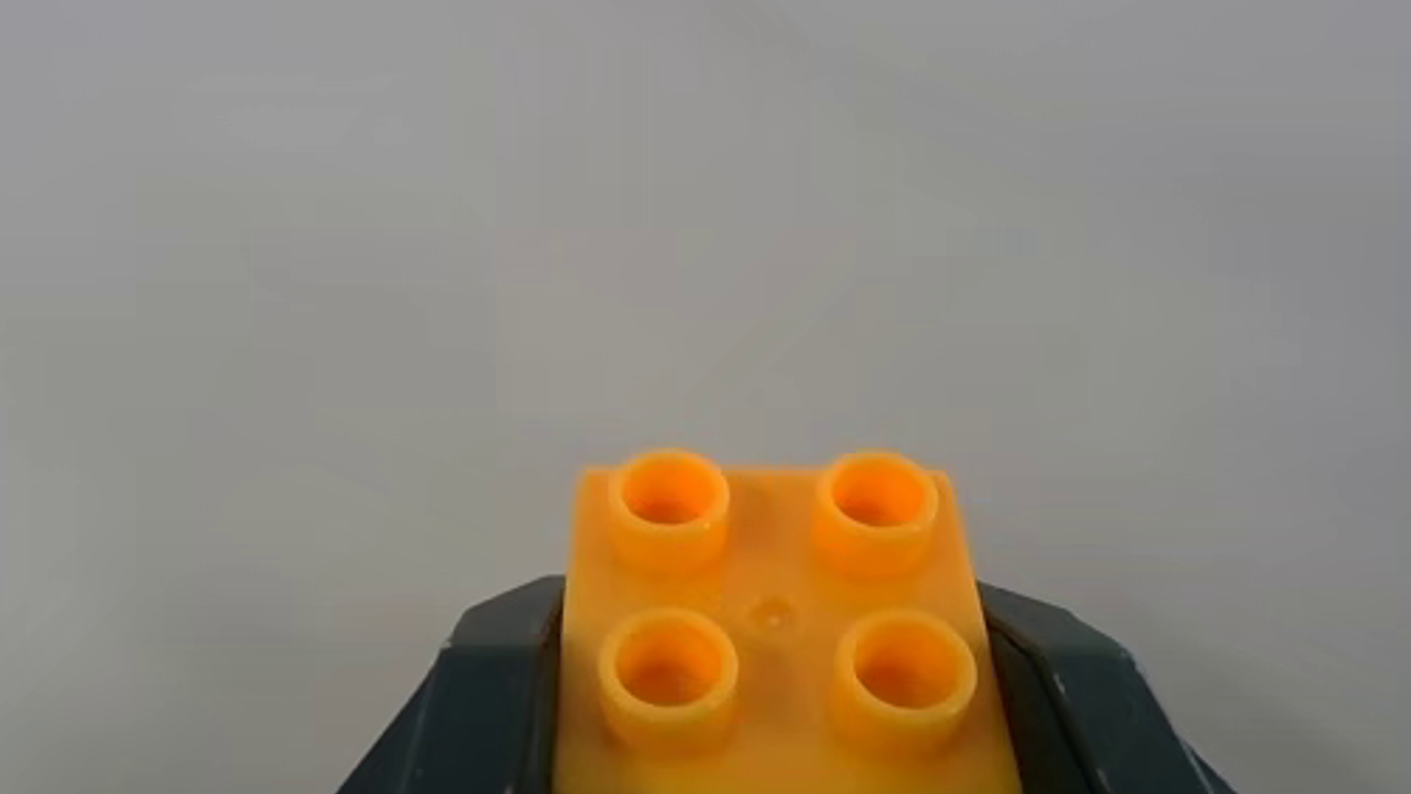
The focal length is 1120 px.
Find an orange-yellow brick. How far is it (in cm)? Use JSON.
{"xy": [787, 716], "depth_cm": 7.7}
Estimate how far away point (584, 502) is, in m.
0.092
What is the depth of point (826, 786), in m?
0.073
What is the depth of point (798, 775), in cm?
7.4
